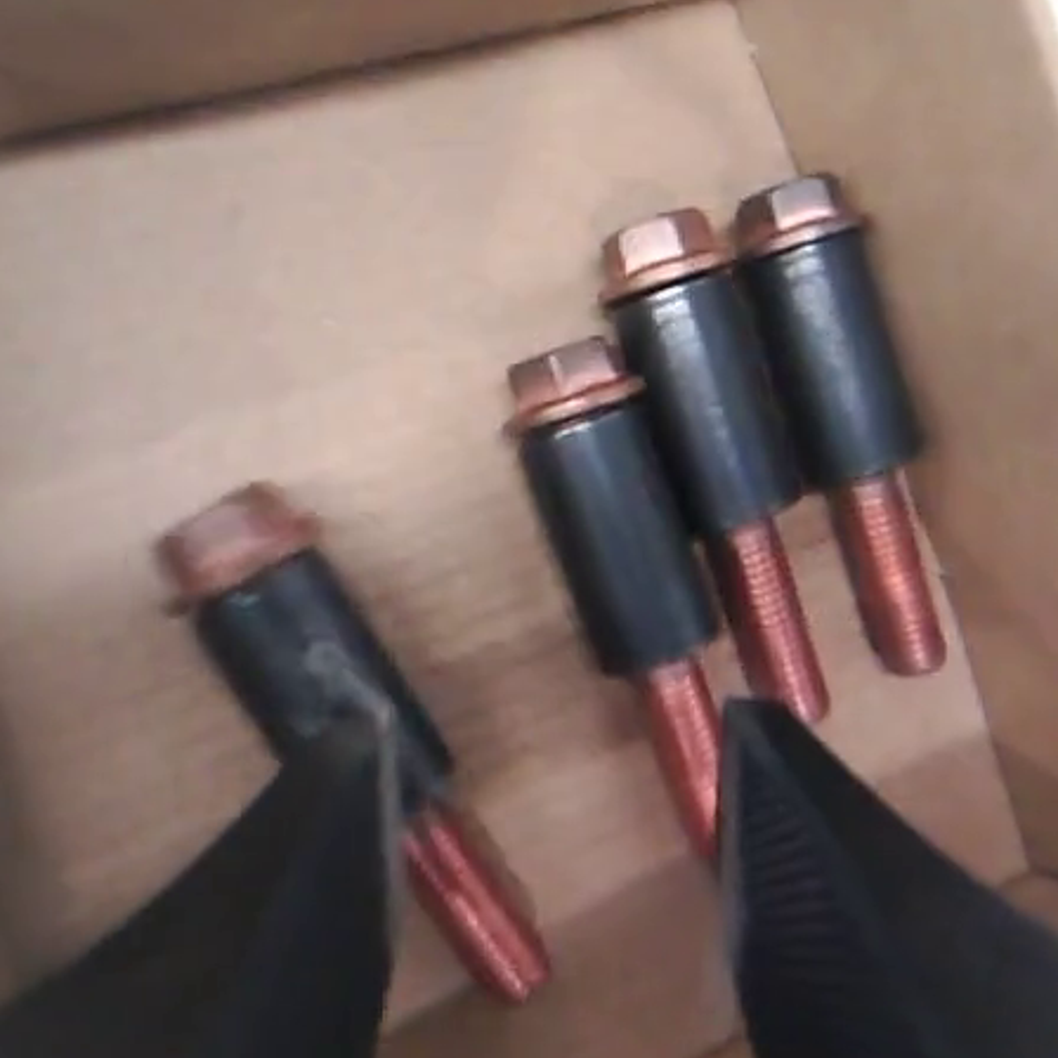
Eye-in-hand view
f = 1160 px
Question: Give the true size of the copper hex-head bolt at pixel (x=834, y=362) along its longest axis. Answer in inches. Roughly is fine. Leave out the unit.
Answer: 3

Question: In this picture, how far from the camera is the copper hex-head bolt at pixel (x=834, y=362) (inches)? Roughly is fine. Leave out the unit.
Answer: 6

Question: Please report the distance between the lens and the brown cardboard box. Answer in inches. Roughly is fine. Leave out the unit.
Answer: 6

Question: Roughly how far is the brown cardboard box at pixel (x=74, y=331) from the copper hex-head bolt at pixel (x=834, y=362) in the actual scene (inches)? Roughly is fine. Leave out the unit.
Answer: 4

